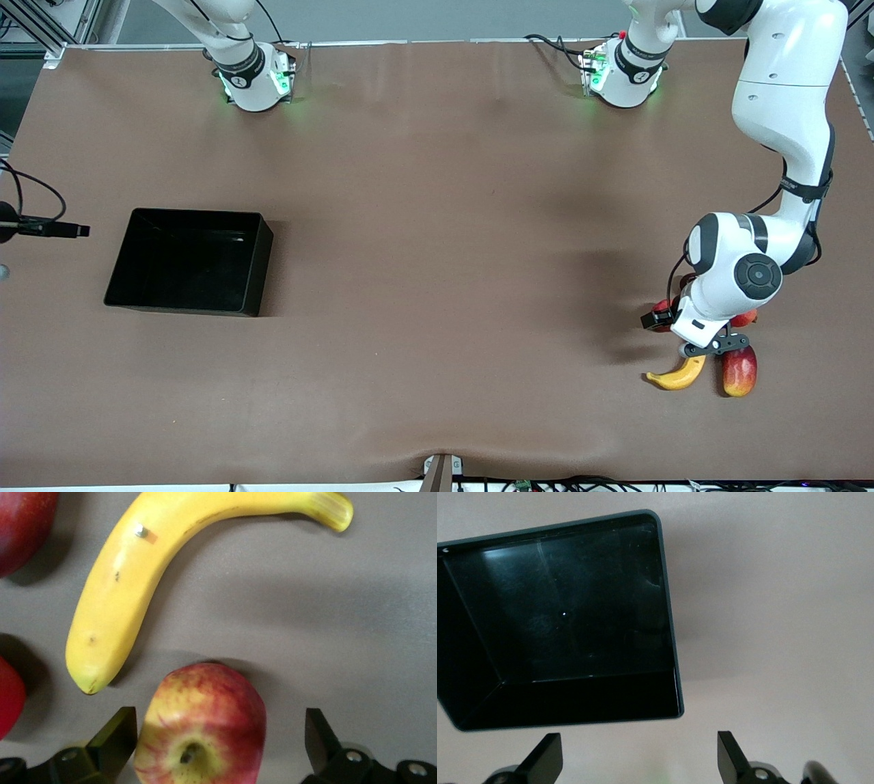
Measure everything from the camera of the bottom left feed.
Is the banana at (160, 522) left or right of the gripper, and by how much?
Left: 1.2 in
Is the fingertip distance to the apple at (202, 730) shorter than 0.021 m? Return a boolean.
False
